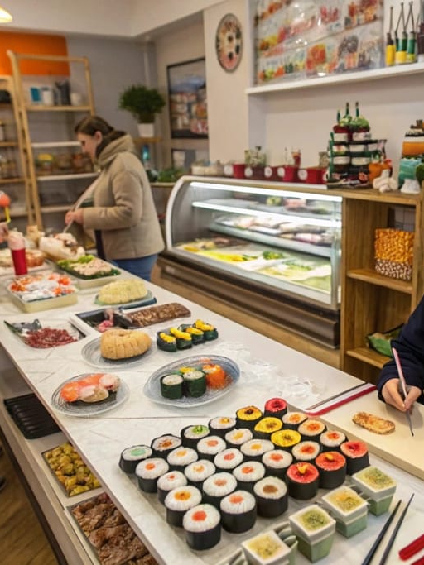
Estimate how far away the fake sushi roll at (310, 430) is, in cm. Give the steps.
Opposite edges: (303, 438), (321, 420)
Actual span ≈ 7.1 cm
Apparent span = sqrt((321 - 303)^2 + (438 - 420)^2) = 25 px
Focal length ≈ 530 px
Depth = focal length * actual span / apparent span = 530 * 7.1 / 25 = 150.5 cm
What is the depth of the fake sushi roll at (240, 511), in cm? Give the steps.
Opposite edges: (238, 489), (238, 534)
Actual span ≈ 10.0 cm
Apparent span = 534 - 489 = 45 px
Depth = focal length * actual span / apparent span = 530 * 10.0 / 45 = 117.8 cm
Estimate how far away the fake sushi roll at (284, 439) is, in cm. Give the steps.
Opposite edges: (270, 439), (301, 439)
Actual span ≈ 8.6 cm
Apparent span = 301 - 270 = 31 px
Depth = focal length * actual span / apparent span = 530 * 8.6 / 31 = 147.0 cm
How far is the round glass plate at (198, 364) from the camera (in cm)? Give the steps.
Opposite edges: (144, 394), (239, 370)
Actual span ≈ 35.3 cm
Apparent span = sqrt((239 - 144)^2 + (394 - 370)^2) = 98 px
Depth = focal length * actual span / apparent span = 530 * 35.3 / 98 = 190.9 cm
